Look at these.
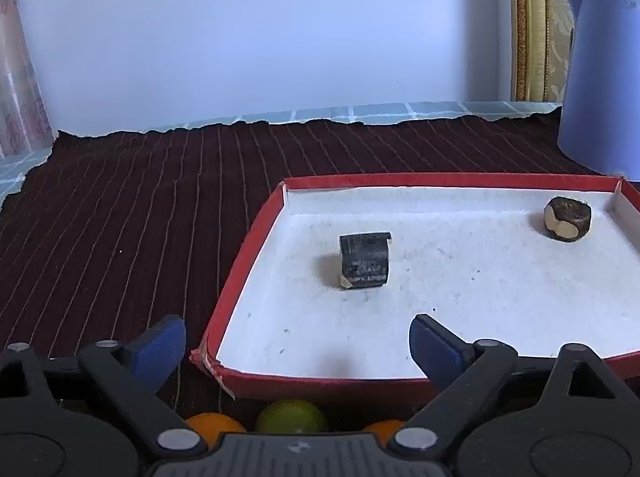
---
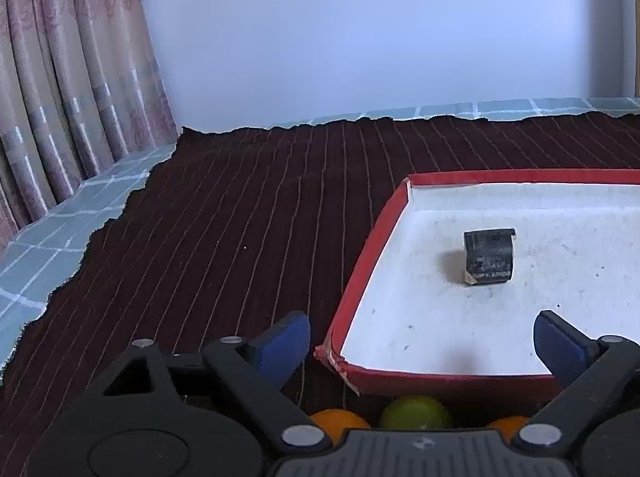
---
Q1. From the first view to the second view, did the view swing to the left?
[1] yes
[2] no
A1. [1]

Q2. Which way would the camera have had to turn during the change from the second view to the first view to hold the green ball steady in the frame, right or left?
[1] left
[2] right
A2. [1]

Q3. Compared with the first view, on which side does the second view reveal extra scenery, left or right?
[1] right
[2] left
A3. [2]

